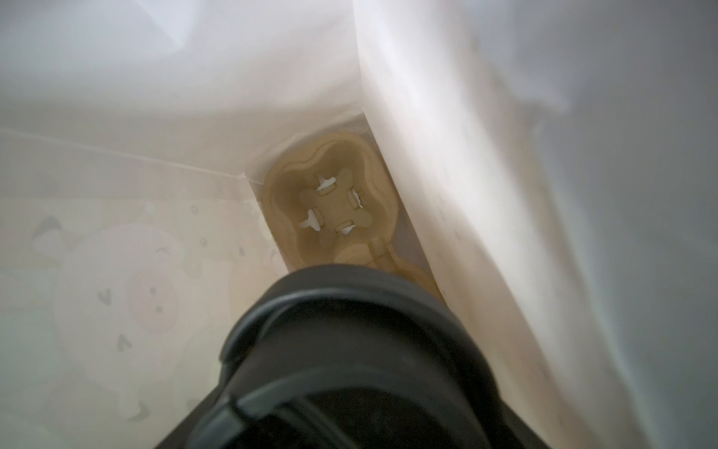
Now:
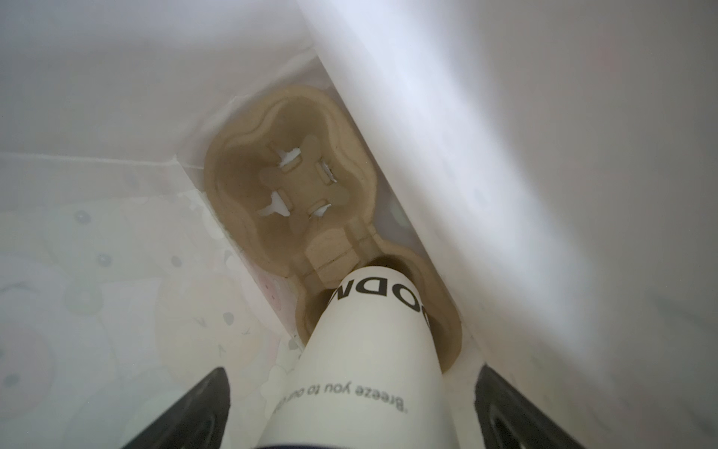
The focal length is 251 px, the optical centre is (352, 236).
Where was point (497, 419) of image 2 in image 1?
on the gripper
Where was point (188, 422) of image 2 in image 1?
on the gripper
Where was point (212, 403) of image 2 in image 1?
on the gripper
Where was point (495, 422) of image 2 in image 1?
on the gripper
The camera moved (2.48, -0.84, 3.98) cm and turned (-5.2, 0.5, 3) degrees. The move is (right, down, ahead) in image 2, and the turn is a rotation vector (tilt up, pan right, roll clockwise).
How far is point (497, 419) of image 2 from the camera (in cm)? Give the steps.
Match in image 1: it moves with the camera, so can't triangulate
Depth ≈ 7.8 cm
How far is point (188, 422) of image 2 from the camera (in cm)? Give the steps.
Match in image 1: it moves with the camera, so can't triangulate
Depth ≈ 7.0 cm
